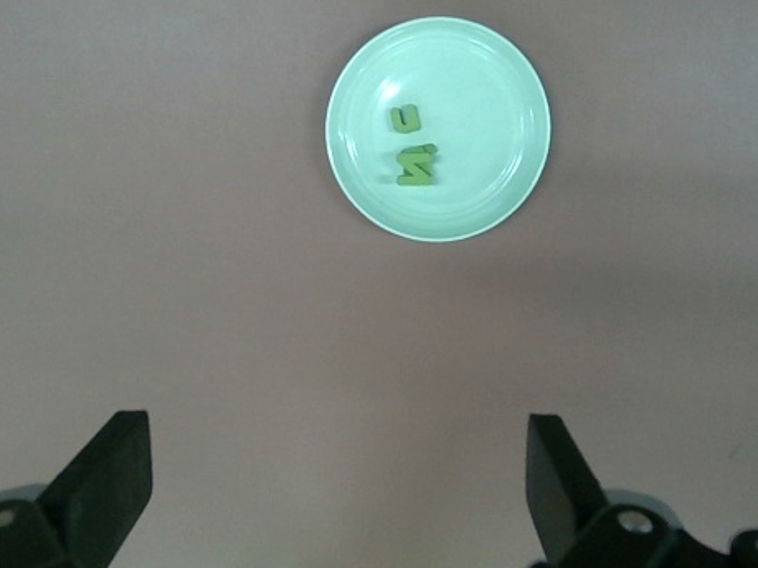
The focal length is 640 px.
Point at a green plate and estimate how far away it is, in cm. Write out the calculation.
Pixel: (474, 89)
Opposite edges: (359, 208), (517, 50)
Size in pixels = √((517 - 359)² + (208 - 50)²) = 223 px
Actual size ≈ 19.9 cm
Depth = focal length · actual size / size in pixels = 640 · 19.9 / 223 = 57.1 cm
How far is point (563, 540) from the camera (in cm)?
11.9
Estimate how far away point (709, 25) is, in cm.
57.1
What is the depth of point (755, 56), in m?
0.574
